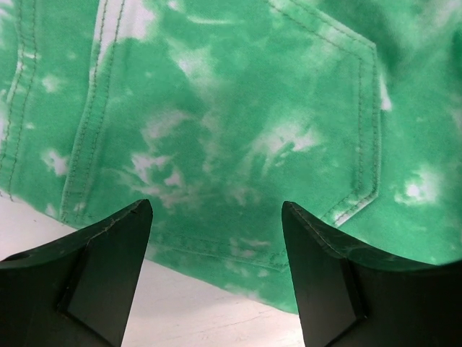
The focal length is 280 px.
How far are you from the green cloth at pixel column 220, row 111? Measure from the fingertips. 5.2 cm.
